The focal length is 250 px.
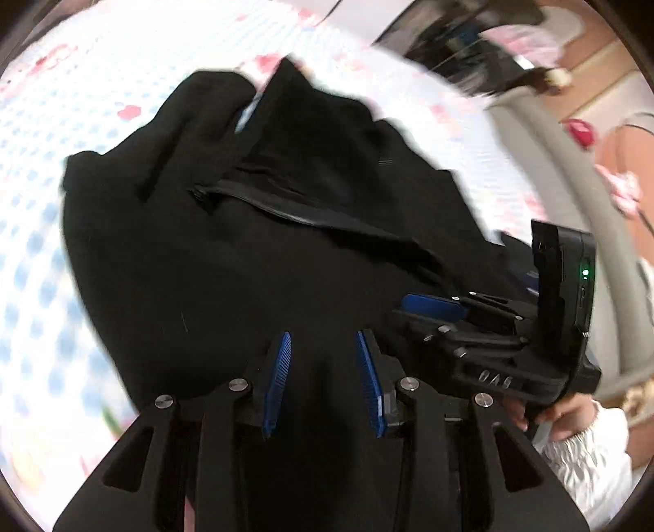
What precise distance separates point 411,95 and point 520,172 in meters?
0.637

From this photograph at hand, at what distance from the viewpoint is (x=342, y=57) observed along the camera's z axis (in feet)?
2.230

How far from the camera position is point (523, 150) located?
0.847 meters

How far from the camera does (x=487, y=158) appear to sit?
82.5cm

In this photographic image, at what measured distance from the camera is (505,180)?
804mm

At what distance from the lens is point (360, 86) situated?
2.088 feet

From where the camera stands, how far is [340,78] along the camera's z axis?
0.599m

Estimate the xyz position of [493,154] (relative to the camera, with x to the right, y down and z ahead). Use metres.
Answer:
(0.783, -0.547, 0.866)

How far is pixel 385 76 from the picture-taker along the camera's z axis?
2.432 feet

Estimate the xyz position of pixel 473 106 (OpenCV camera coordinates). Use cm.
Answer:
(89.2, -98.7, 104.3)

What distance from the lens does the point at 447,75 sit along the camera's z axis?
1.426 m

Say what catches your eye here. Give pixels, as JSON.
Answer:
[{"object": "black fleece jacket", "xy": [204, 245]}, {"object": "white sheet", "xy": [49, 163]}, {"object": "zipper", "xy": [285, 208]}]

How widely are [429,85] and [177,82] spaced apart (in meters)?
1.121
